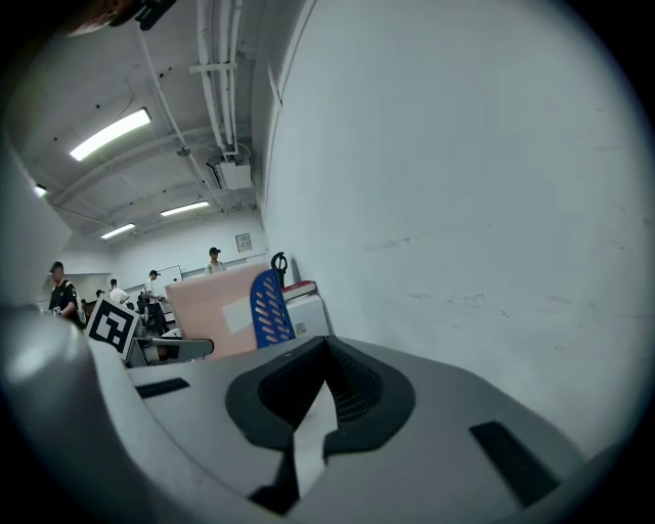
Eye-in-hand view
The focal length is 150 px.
- Along the viewing direction, how far away is the surface at [316, 282]? No need to be exact.
- The camera is separated from the surface at [316, 282] by 919 mm.
- What's the distance to the surface at [451, 343] from the camera position? No need to be exact.
- The surface at [451, 343] appears at a camera distance of 224 mm.
- Please tell me the depth of the surface at [268, 206] as seen from the camera. No need to be exact.
- The photo places the surface at [268, 206] at a depth of 2384 mm.
- Do you think the surface at [409, 264] or the surface at [292, 142] is closer to the camera?
- In the comparison between the surface at [409, 264] and the surface at [292, 142], the closer to the camera is the surface at [409, 264].
- How far into the scene is the surface at [318, 223], counting from the camera? No need to be exact.
- The surface at [318, 223] is at a depth of 692 mm.
